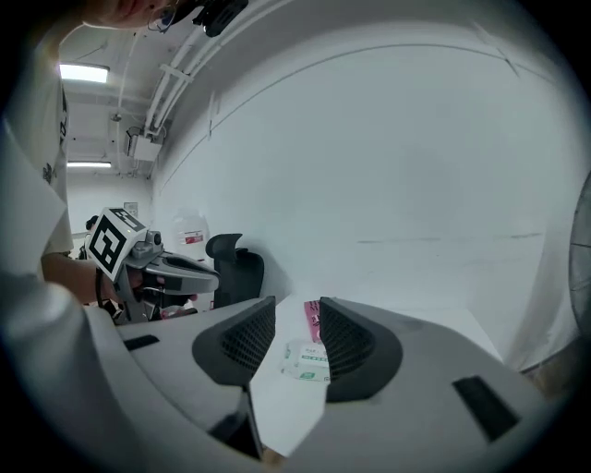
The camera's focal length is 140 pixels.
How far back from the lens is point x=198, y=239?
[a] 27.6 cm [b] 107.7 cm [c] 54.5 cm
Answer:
b
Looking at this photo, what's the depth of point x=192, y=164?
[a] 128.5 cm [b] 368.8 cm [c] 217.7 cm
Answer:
a
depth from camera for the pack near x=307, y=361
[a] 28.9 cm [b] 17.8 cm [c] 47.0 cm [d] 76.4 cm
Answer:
a
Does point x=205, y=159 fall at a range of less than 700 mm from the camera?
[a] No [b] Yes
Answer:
a
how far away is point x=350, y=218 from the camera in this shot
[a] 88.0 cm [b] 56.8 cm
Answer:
b
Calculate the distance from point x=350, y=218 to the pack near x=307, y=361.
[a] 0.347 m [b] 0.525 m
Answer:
b
